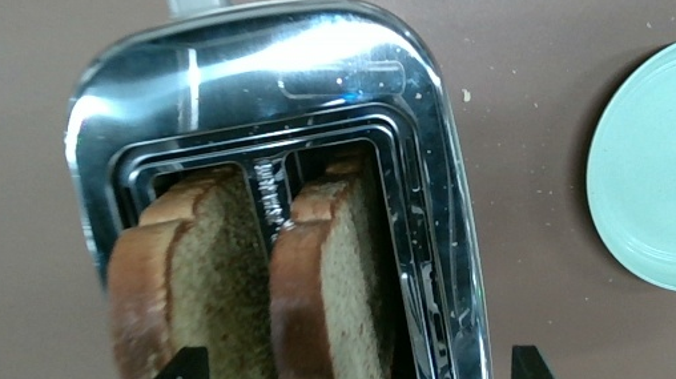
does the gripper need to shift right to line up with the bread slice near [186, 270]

No

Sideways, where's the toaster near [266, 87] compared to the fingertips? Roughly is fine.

Left 4 centimeters

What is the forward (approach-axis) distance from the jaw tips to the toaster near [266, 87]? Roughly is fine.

Approx. 3 centimeters

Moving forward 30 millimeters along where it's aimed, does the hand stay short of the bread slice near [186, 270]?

No

